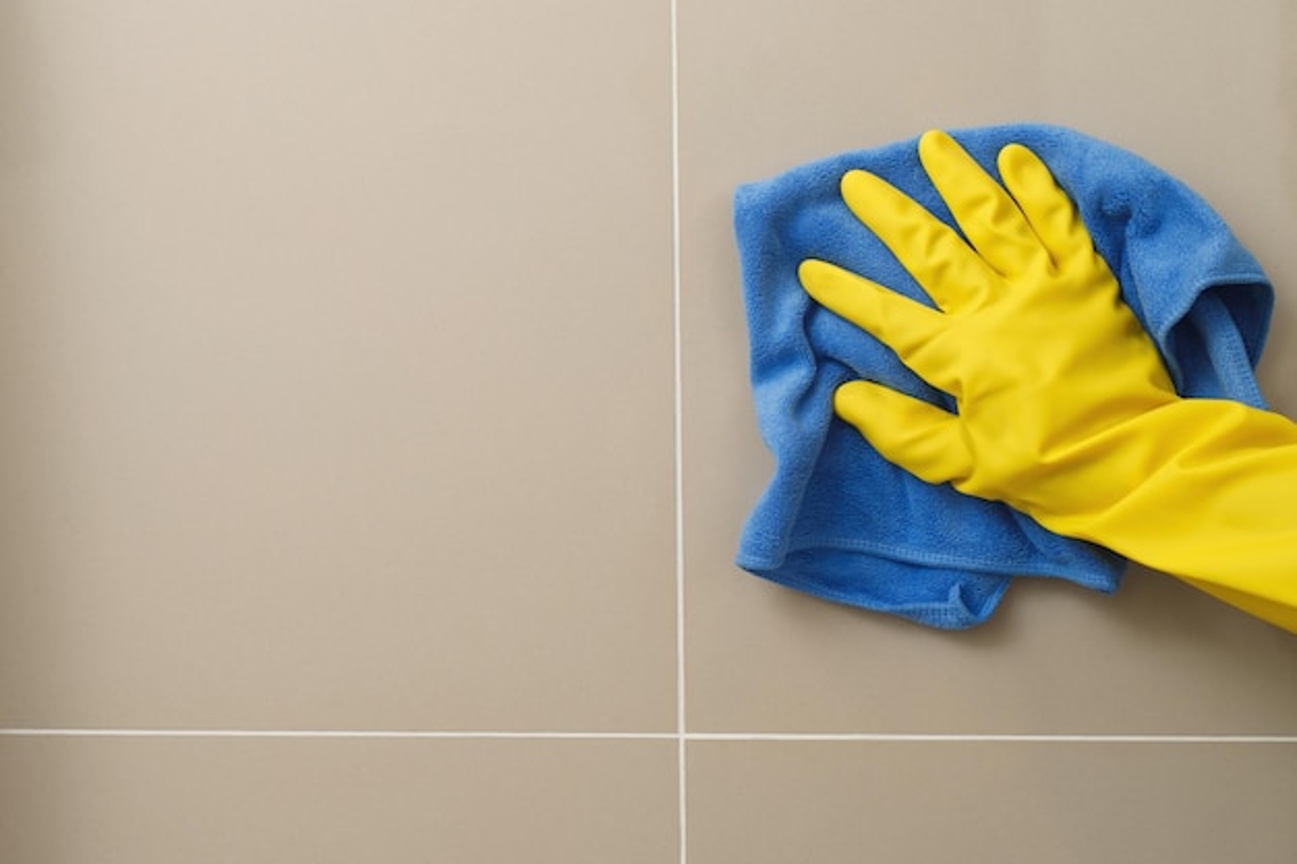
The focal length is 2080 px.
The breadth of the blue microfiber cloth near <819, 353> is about 265 mm.
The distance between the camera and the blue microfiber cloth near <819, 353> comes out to 969 mm.
